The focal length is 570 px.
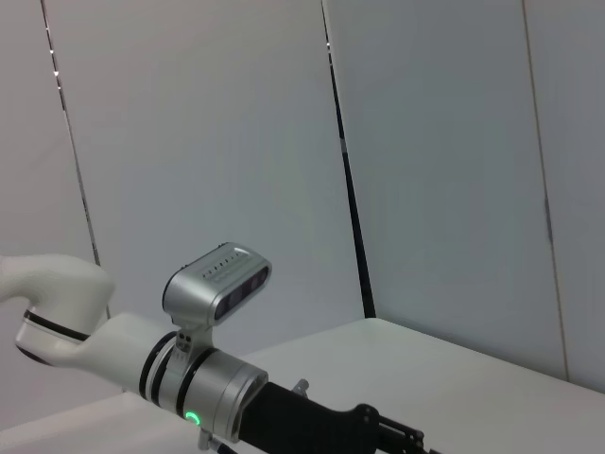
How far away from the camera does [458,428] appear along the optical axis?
22.32 inches

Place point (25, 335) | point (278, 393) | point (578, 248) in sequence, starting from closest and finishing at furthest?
point (278, 393) → point (25, 335) → point (578, 248)

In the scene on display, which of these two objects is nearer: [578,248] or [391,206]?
[578,248]

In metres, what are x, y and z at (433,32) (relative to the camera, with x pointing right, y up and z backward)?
(0.151, 0.237, -0.698)

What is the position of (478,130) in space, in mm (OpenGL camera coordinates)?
(198, 113, -670)

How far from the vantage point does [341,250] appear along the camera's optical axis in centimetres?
94.5

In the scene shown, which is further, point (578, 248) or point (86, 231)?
point (86, 231)

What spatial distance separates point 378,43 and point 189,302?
53.5 centimetres

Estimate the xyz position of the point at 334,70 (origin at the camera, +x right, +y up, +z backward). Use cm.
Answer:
(4.0, 25.0, -90.8)

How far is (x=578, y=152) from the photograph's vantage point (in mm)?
565

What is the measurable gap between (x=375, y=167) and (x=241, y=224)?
22.2 centimetres

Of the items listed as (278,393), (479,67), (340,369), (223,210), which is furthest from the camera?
(223,210)

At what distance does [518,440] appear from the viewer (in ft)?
1.741

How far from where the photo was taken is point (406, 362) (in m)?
0.756

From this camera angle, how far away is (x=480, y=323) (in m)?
0.748

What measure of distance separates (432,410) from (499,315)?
0.169 meters

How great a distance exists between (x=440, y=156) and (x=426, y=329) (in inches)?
10.66

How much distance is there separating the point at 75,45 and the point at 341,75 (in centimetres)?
38.2

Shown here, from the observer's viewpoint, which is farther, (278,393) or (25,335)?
(25,335)

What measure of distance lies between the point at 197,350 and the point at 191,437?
262 mm

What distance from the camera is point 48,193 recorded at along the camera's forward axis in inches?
29.56

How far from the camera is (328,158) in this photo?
0.918 meters

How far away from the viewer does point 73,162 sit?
759 millimetres
